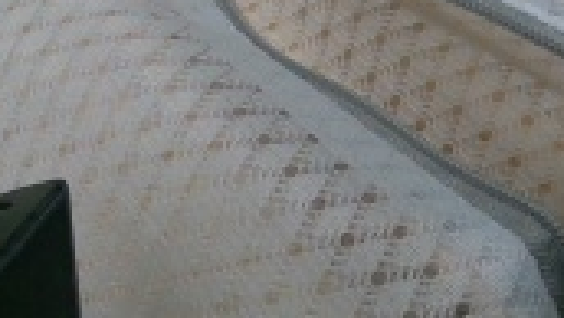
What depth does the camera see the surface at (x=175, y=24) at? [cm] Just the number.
13.7
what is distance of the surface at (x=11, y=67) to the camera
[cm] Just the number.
13.3
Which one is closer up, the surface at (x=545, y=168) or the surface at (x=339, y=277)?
surface at (x=339, y=277)
